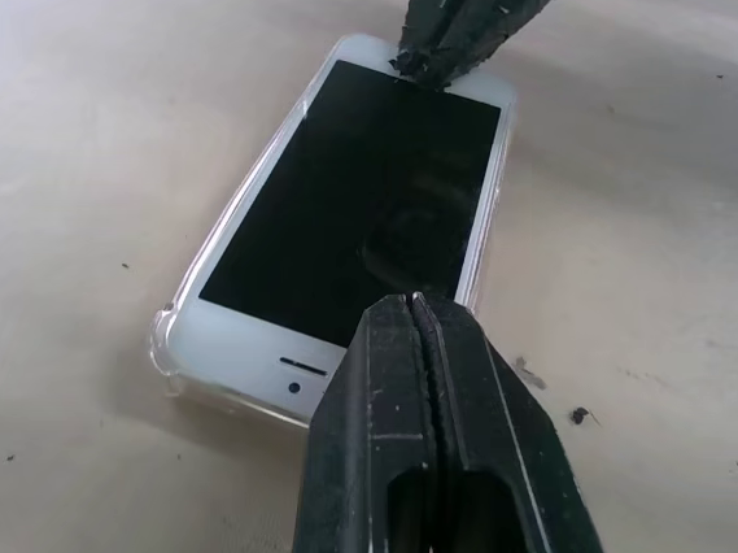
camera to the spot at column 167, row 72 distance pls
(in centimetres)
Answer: Estimated at 15.0 cm.
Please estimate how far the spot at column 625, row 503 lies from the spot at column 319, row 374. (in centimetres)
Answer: Roughly 6.2 cm.
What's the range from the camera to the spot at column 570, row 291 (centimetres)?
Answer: It's about 12.2 cm away.
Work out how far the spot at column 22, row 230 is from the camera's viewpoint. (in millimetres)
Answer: It's roughly 111 mm from the lens.
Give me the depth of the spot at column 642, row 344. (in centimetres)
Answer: The camera is 11.7 cm from the spot at column 642, row 344.
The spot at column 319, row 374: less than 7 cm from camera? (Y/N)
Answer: N
